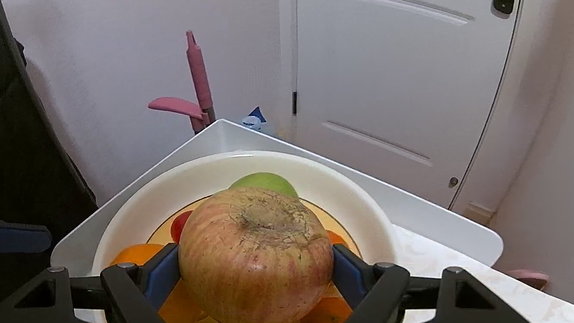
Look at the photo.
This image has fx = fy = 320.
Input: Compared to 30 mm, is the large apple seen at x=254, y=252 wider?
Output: Yes.
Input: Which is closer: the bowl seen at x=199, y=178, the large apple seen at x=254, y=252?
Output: The large apple.
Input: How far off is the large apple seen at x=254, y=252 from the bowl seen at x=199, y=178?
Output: 6.4 in.
